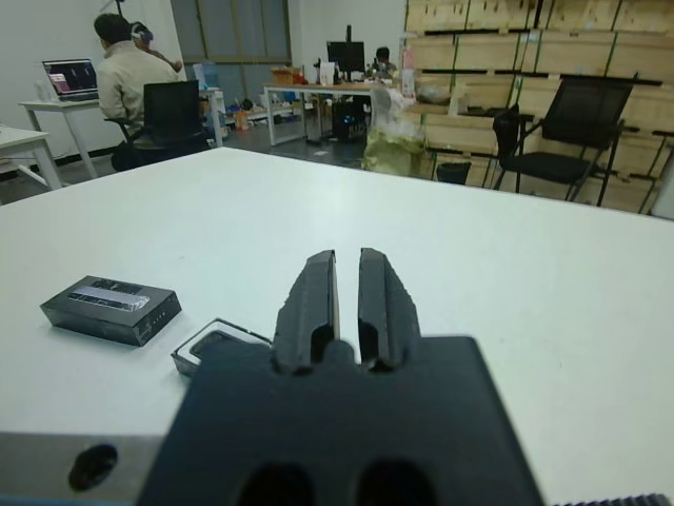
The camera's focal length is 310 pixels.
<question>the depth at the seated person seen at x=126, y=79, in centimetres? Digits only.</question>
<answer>165.8</answer>
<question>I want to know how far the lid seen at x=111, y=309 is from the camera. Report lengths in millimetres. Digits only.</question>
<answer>287</answer>
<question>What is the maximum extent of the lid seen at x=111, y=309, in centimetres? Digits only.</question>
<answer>11.8</answer>
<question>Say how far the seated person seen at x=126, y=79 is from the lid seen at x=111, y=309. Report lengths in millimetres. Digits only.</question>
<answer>1990</answer>
